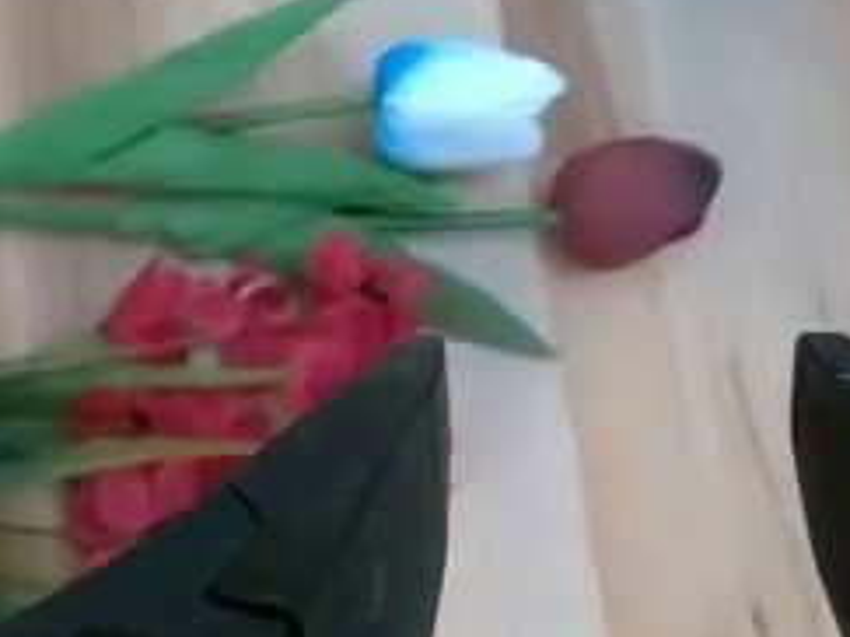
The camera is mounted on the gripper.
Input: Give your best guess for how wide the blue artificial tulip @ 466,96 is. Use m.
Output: 0.043 m
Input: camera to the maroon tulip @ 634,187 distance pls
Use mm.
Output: 297 mm
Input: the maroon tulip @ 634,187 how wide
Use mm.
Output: 30 mm
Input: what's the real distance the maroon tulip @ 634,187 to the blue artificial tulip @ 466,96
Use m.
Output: 0.053 m
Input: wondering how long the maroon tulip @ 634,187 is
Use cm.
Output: 4.8 cm
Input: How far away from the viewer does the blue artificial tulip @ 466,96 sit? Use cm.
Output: 27.5 cm
